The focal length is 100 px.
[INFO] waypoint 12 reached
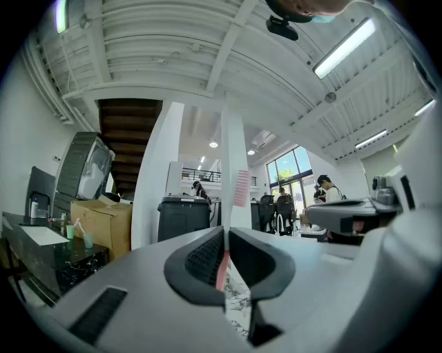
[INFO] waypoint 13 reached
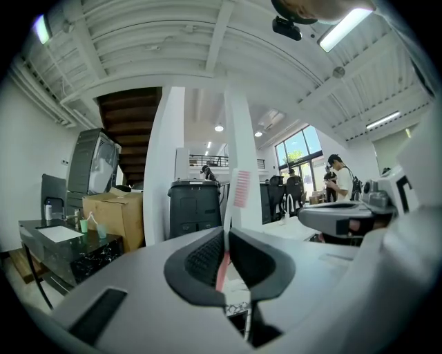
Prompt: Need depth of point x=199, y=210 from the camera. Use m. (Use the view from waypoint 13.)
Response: Roughly 1.03 m.

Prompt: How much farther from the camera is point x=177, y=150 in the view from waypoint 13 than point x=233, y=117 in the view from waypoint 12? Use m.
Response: 0.85 m.

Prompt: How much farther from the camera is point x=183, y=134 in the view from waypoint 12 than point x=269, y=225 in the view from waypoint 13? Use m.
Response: 4.21 m.

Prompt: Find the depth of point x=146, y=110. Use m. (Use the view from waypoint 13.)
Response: Roughly 1.36 m.

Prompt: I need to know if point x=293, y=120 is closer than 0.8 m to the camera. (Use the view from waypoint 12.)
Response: No.

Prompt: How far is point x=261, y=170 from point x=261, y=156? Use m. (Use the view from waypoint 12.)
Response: Roughly 1.09 m.

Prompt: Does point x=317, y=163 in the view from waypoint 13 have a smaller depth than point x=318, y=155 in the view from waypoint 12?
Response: No.

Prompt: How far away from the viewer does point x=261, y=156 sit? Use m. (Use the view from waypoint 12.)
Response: Roughly 6.91 m.

